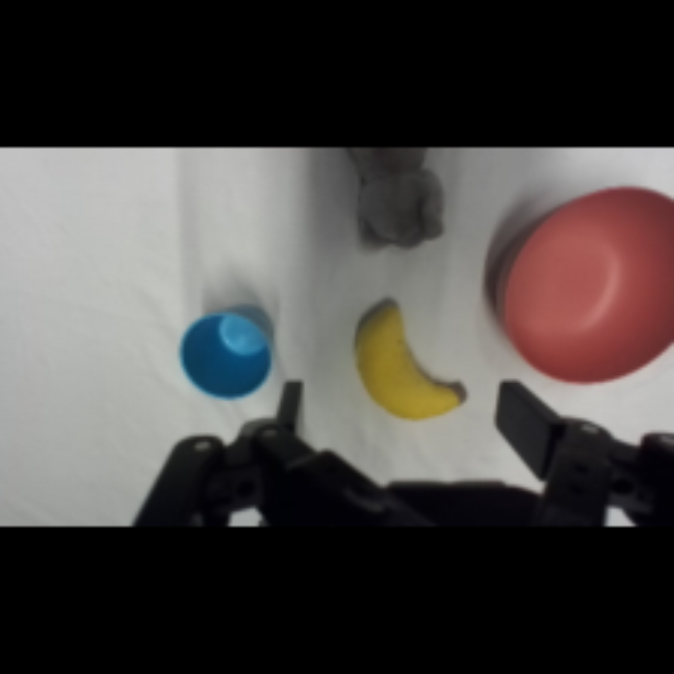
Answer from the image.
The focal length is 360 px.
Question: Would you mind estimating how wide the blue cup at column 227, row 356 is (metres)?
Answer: 0.085

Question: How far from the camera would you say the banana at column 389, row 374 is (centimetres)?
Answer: 35.8

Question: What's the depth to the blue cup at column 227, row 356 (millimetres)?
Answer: 380

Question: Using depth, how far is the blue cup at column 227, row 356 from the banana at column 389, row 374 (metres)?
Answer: 0.169

